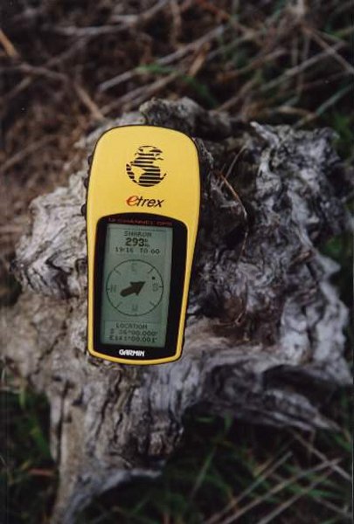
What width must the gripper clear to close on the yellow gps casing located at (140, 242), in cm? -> About 5.0 centimeters.
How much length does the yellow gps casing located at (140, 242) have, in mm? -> close to 111 millimeters
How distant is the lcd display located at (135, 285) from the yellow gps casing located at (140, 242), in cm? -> Close to 2.0 centimeters.
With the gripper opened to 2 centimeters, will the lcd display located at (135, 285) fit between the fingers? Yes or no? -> no
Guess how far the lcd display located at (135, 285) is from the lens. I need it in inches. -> I'd estimate 20.0 inches.
